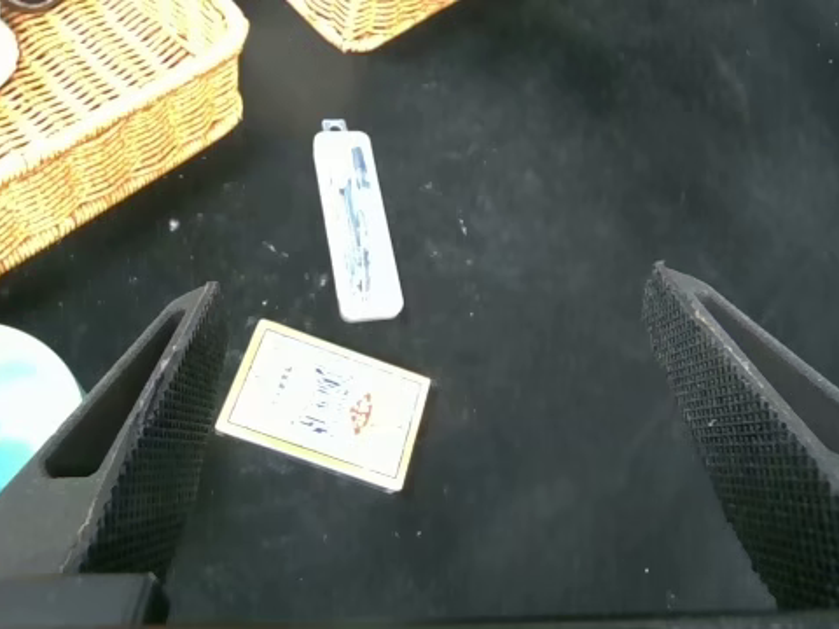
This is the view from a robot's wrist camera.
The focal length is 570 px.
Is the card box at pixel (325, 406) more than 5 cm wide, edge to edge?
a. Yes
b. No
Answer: a. Yes
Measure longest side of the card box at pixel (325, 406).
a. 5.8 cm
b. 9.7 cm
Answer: b. 9.7 cm
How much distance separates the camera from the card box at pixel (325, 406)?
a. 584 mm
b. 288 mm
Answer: b. 288 mm
